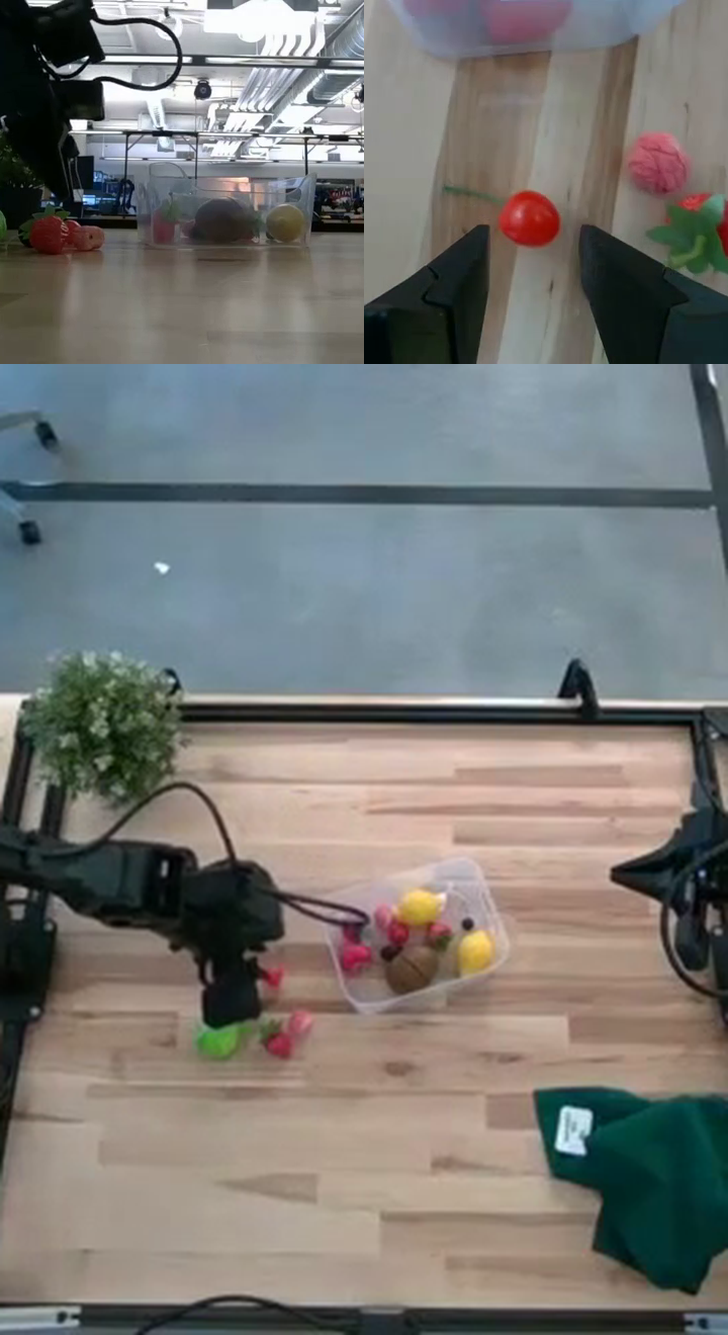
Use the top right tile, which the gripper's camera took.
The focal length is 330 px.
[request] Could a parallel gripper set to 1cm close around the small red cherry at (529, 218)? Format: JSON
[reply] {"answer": false}
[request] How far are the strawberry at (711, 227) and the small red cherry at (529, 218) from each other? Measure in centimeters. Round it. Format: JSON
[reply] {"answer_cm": 7}
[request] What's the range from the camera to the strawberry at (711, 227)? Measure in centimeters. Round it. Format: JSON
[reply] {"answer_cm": 13}
